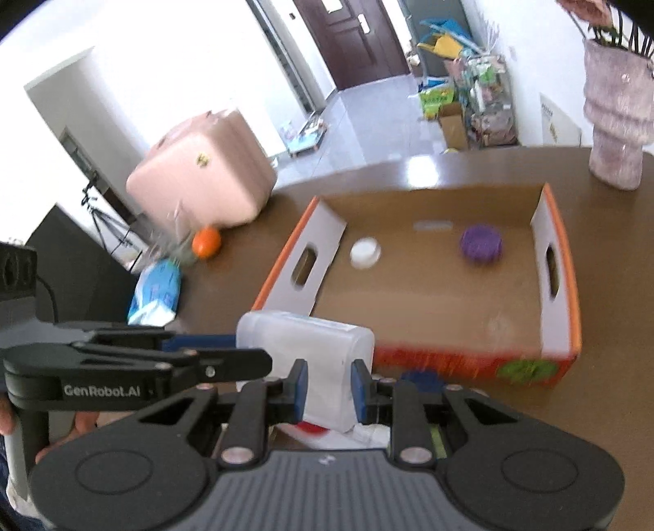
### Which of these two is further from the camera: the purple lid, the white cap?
That's the white cap.

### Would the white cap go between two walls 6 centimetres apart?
yes

